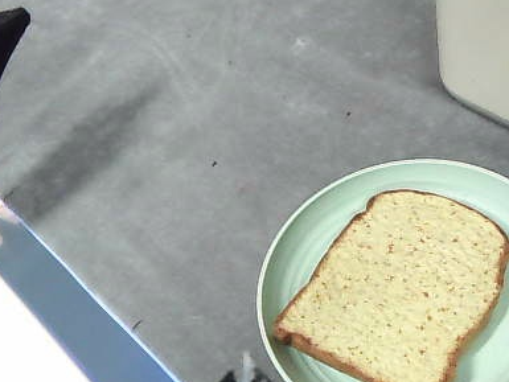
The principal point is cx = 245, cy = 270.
(1) Please state where the bread is relative to the camera as three numbers (x, y, z) in inches, using axes x right, y up, z forward.
Solution: [4.0, -0.4, 15.0]
